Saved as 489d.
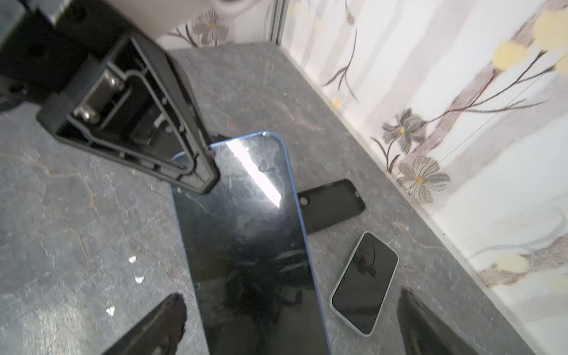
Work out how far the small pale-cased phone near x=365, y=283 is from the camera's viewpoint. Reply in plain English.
Roughly 37.0cm from the viewpoint.
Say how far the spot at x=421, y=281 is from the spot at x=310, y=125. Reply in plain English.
Best guess: 37.6cm.
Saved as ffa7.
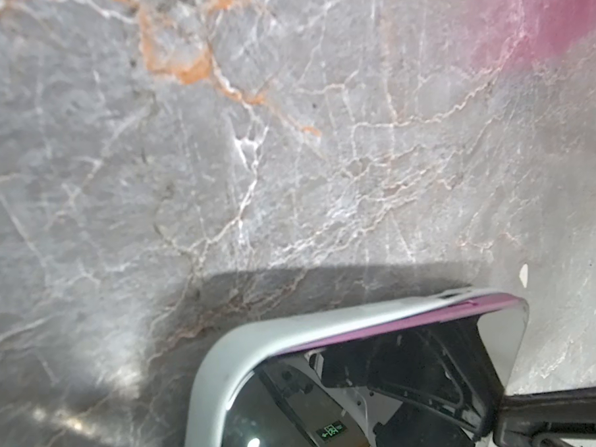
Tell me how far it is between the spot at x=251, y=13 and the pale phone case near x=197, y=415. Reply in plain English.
Approximately 8.1cm.
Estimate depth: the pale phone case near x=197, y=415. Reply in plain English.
It's 8.9cm away.
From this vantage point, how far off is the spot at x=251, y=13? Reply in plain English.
Roughly 9.7cm.
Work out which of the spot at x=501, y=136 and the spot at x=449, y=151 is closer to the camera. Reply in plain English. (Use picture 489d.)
The spot at x=501, y=136 is closer to the camera.
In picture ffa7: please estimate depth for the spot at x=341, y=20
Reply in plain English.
It's about 11.8cm away.
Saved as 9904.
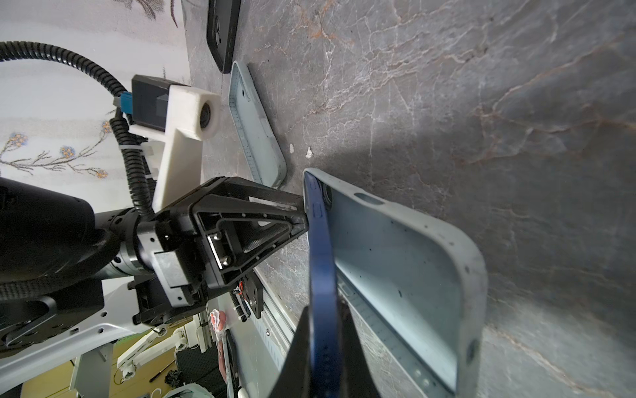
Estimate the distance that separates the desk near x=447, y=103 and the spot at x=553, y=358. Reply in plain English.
I'd say 10.8cm.
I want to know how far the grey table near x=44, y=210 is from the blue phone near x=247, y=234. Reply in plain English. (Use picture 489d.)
Roughly 38.5cm.
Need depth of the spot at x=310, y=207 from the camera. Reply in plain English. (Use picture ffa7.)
Maybe 11.7cm.
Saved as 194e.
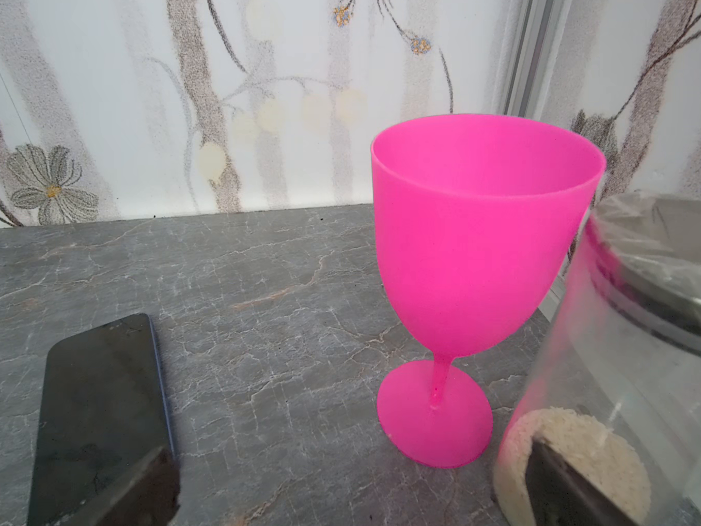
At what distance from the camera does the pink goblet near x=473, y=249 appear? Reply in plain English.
It's 11.6cm away.
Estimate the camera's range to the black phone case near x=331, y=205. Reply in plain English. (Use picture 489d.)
It's 44.5cm away.
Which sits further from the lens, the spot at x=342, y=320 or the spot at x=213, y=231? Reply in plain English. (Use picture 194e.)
Farther: the spot at x=213, y=231
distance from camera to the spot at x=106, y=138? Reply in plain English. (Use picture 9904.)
Maybe 50.1cm.
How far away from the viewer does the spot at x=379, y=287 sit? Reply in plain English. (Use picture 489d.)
About 37.0cm.
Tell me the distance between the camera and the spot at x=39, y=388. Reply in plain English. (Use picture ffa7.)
Its depth is about 6.9cm.
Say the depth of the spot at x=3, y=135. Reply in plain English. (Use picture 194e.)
It's 41.5cm away.
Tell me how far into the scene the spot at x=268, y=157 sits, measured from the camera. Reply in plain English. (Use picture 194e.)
Looks like 47.2cm.
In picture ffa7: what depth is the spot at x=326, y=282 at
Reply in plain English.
Roughly 12.4cm from the viewpoint.
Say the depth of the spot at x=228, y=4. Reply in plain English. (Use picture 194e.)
38.7cm or so.
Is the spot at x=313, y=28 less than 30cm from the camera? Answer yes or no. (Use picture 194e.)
No
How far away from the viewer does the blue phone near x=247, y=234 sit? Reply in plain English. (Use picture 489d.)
The camera is 13.0cm from the blue phone near x=247, y=234.
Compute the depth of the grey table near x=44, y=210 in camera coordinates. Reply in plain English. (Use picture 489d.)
That's 33.7cm.
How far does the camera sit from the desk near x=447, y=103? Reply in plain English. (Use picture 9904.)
About 10.5cm from the camera.
